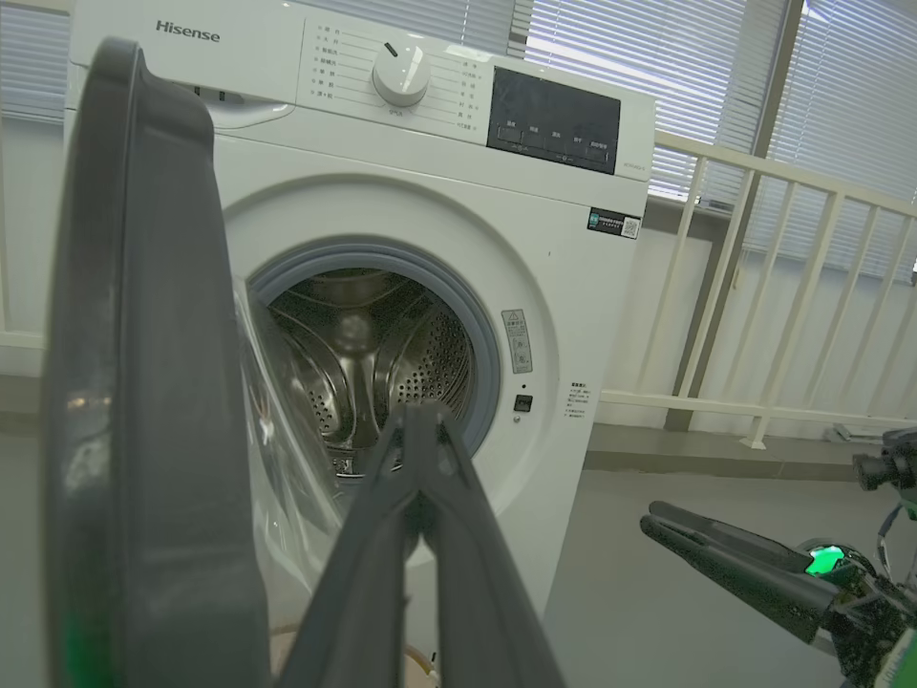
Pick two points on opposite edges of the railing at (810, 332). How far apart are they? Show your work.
Real span ≈ 72.1 cm
Opposite edges: (785, 420), (854, 186)
Apparent span = √((854 - 785)² + (420 - 186)²) = 244 px
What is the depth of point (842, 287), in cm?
141.9
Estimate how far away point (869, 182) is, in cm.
141.1
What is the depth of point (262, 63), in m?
0.42
